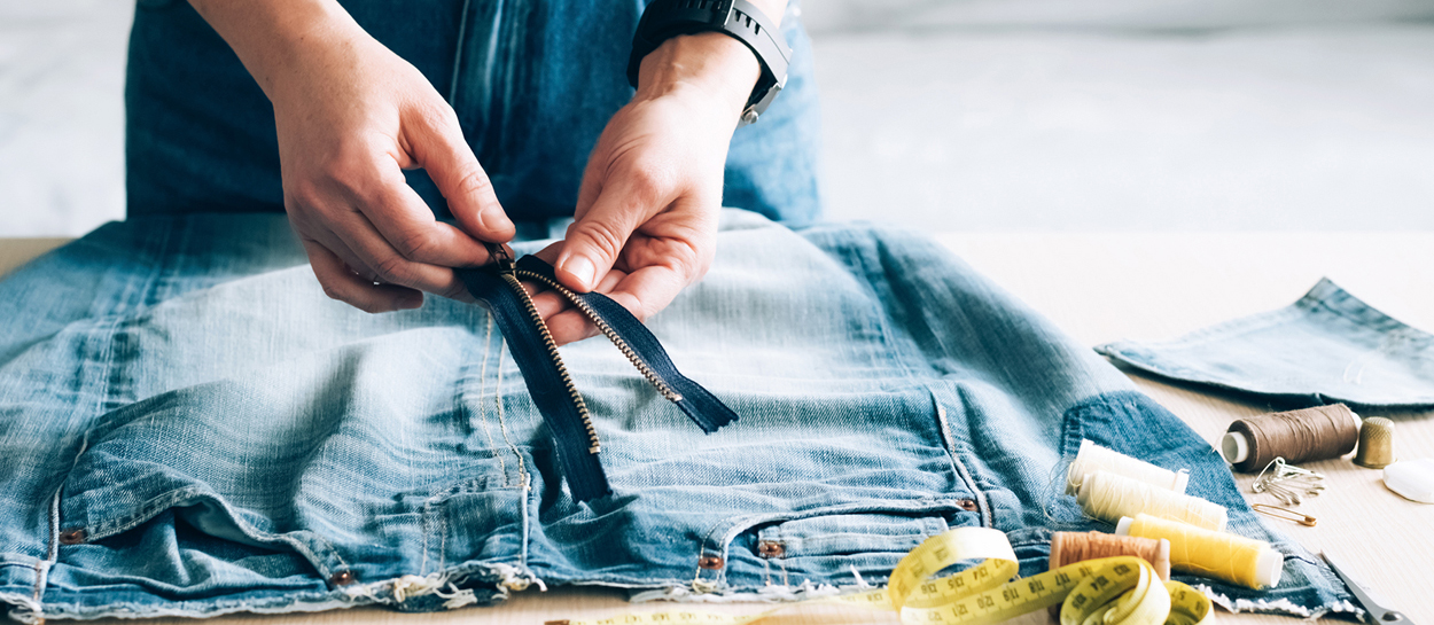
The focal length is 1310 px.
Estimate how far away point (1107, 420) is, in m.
0.55
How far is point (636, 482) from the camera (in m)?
0.51
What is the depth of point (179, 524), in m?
0.49
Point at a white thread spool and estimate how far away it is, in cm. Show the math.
Pixel: (1145, 500)
Edge pixels: (1080, 491), (1228, 517)
Size in pixels = √((1228 - 1080)² + (517 - 491)²) = 150 px
Actual size ≈ 5.7 cm
Depth = focal length · actual size / size in pixels = 1310 · 5.7 / 150 = 49.8 cm
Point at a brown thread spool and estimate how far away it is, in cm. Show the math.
Pixel: (1291, 437)
Edge pixels: (1221, 448), (1358, 426)
Size in pixels = √((1358 - 1221)² + (448 - 426)²) = 139 px
Actual size ≈ 5.9 cm
Depth = focal length · actual size / size in pixels = 1310 · 5.9 / 139 = 55.6 cm
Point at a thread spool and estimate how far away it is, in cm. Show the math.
Pixel: (1210, 552)
Edge pixels: (1116, 525), (1279, 573)
Size in pixels = √((1279 - 1116)² + (573 - 525)²) = 170 px
Actual size ≈ 6.2 cm
Depth = focal length · actual size / size in pixels = 1310 · 6.2 / 170 = 47.8 cm
